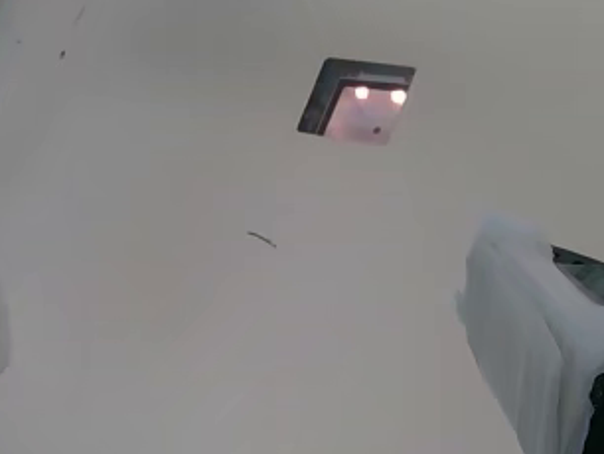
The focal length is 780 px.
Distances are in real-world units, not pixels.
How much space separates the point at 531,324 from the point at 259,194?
370 millimetres

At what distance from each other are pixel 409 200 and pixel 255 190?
9.7cm

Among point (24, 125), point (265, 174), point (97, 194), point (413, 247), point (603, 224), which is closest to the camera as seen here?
point (603, 224)

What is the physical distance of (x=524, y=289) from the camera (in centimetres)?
10.1

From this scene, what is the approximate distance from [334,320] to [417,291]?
47 mm

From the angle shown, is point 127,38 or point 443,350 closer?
point 443,350

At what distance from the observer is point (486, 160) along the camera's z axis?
405 mm

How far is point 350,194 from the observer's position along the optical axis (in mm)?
434

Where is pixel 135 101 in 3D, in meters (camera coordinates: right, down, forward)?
(-0.115, -0.086, 0.537)

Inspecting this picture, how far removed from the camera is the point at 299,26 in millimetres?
495

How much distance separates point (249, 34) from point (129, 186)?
0.127 metres

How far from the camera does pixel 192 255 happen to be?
468 mm

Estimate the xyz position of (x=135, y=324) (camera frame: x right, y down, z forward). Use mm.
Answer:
(-102, 60, 468)

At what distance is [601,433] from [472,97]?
35.4 cm

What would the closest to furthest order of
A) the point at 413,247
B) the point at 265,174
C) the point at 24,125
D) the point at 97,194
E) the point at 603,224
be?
the point at 603,224, the point at 413,247, the point at 265,174, the point at 97,194, the point at 24,125

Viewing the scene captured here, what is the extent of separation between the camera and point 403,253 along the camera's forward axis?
40.7cm

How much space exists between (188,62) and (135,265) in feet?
0.473

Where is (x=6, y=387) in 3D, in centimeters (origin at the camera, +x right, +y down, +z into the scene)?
(-19.3, 10.5, 49.6)

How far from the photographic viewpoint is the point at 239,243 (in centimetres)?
45.5

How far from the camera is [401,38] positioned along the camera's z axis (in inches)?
17.99

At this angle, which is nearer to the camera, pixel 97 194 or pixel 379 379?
pixel 379 379

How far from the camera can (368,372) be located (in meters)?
0.392
